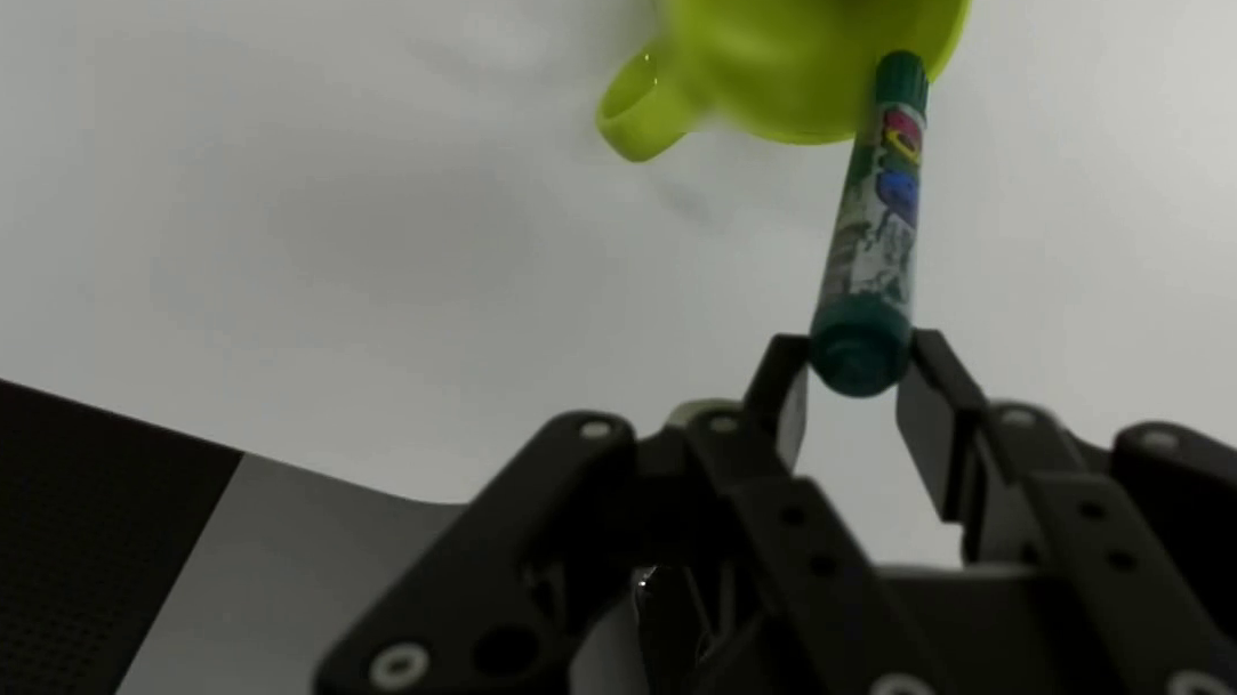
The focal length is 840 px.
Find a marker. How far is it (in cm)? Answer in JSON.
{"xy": [862, 310], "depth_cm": 15.4}
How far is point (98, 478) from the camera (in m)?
0.65
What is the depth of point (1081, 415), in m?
0.44
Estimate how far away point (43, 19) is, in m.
0.29
